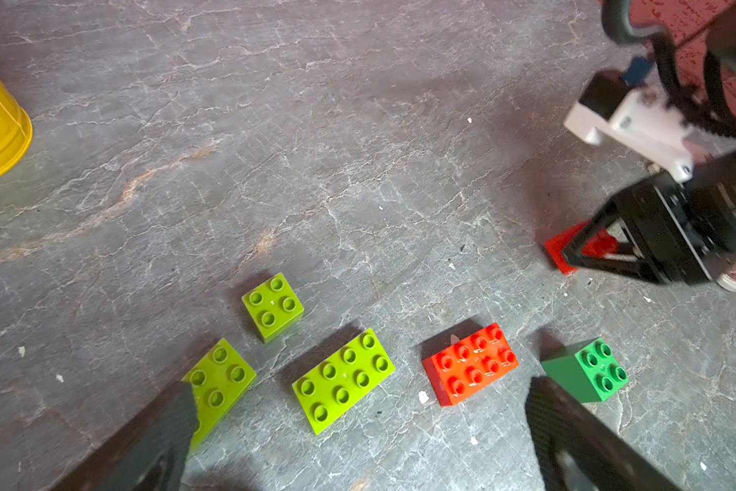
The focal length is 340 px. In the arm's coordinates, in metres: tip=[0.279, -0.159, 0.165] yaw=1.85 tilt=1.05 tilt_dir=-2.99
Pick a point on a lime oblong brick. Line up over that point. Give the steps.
Lime oblong brick: pixel (329, 389)
Spot straight below the gripper: (311, 418)
Error right in the picture ~ 0.010 m
Error up in the picture ~ 0.015 m
Picture right, in the arm's axes = (cos(yaw), sin(yaw)) = (cos(1.85), sin(1.85)) = (-0.276, 0.961)
Picture up, in the arm's axes = (-sin(yaw), cos(yaw)) = (-0.961, -0.276)
Move = error right * picture right + error up * picture up = 0.010 * (-0.276, 0.961) + 0.015 * (-0.961, -0.276) = (-0.017, 0.005) m
New position = tip + move = (0.279, -0.159) + (-0.017, 0.005) = (0.262, -0.154) m
Length of the move = sqrt((-0.017)**2 + 0.005**2) = 0.018 m
Lined up to begin with (within 0.02 m)? 0.018 < 0.02, so yes
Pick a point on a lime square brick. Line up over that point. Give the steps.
Lime square brick: pixel (272, 303)
Spot straight below the gripper: (311, 418)
Error right in the picture ~ -0.032 m
Error up in the picture ~ 0.064 m
Picture right, in the arm's axes = (cos(yaw), sin(yaw)) = (cos(1.85), sin(1.85)) = (-0.276, 0.961)
Picture up, in the arm's axes = (-sin(yaw), cos(yaw)) = (-0.961, -0.276)
Move = error right * picture right + error up * picture up = -0.032 * (-0.276, 0.961) + 0.064 * (-0.961, -0.276) = (-0.053, -0.048) m
New position = tip + move = (0.279, -0.159) + (-0.053, -0.048) = (0.226, -0.207) m
Length of the move = sqrt((-0.053)**2 + (-0.048)**2) = 0.072 m
Lined up to begin with (within 0.02 m)? 0.072 >= 0.02, so no
